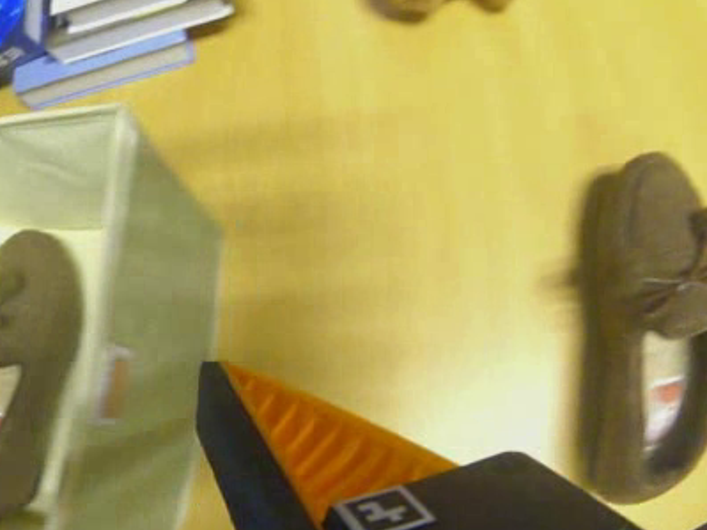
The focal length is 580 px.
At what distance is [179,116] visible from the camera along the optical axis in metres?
0.443

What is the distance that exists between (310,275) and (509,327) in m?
0.140

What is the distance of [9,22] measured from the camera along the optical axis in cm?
38.3

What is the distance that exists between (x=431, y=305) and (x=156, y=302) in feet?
0.582

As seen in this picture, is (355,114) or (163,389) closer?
(163,389)

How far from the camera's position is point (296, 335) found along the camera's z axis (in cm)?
38.3

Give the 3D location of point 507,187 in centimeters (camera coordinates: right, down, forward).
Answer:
(10.8, -5.2, 38.9)

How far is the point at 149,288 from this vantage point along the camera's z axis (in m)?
0.262

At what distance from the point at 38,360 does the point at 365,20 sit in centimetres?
38.1

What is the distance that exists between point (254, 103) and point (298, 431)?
36.8 centimetres

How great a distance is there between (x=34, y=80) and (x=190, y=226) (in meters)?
0.239

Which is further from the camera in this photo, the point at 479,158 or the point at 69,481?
the point at 479,158

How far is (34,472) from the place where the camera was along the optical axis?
1.008ft

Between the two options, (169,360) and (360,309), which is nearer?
(169,360)

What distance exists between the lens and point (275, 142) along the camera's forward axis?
42.5 cm

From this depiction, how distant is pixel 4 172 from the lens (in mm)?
301

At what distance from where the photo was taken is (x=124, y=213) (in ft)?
0.753

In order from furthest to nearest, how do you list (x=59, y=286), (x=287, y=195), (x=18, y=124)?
(x=287, y=195), (x=59, y=286), (x=18, y=124)

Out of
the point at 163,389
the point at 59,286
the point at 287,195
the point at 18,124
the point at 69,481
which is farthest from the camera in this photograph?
the point at 287,195

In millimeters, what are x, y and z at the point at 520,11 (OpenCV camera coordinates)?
(155, -211, 424)

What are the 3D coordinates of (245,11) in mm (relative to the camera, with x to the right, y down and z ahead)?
(-83, -254, 464)

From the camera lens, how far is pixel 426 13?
433 millimetres

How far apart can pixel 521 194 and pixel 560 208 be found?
0.031 metres
